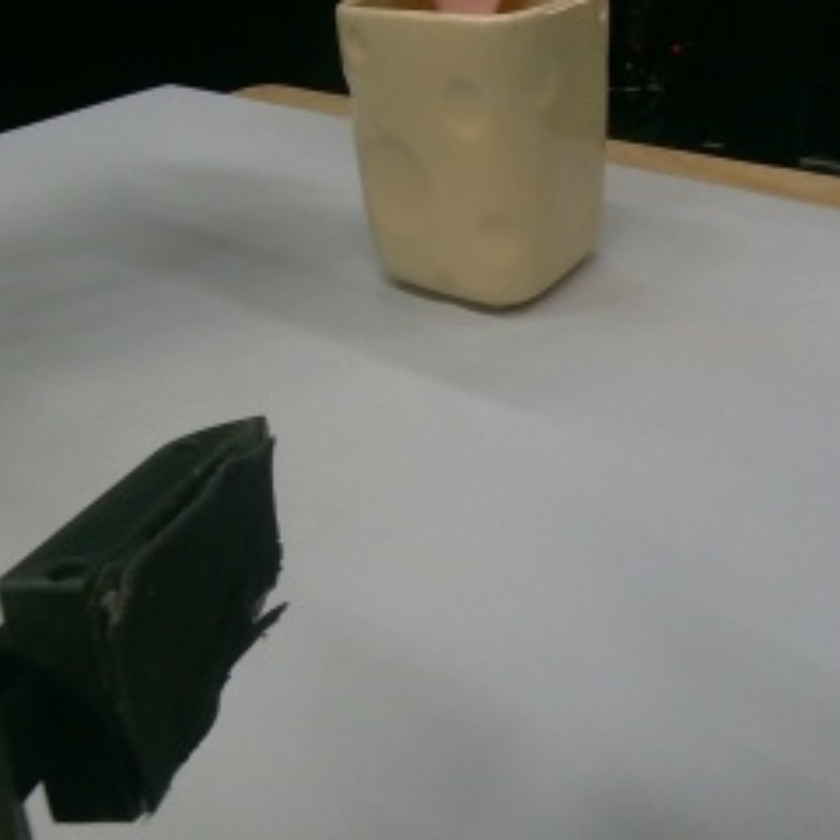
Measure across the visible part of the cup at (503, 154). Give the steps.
True span ≈ 9.8 cm
Edge pixels: (358, 154), (603, 154)
Apparent span = 603 - 358 = 245 px
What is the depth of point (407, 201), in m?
0.295
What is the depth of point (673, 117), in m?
1.892
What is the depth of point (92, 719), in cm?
6.2
